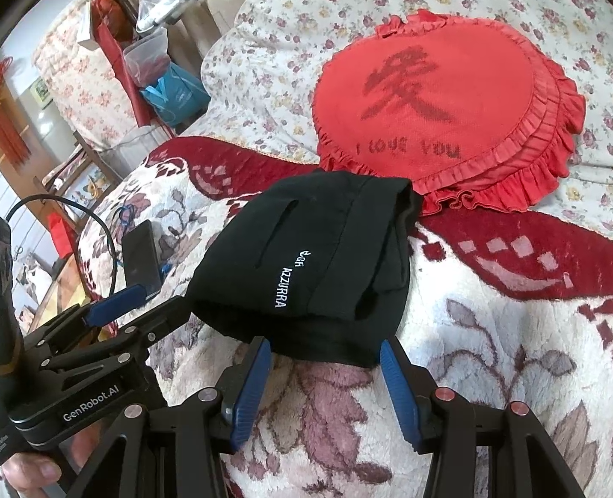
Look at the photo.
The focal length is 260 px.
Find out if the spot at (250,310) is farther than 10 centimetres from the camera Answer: Yes.
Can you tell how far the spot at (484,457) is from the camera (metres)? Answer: Around 0.098 metres.
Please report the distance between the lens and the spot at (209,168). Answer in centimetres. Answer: The camera is 50.9 centimetres from the spot at (209,168).
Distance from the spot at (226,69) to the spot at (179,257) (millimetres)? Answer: roughly 604 millimetres
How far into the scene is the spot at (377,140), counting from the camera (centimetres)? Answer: Approximately 30.0 centimetres.
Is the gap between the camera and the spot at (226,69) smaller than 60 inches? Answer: Yes.
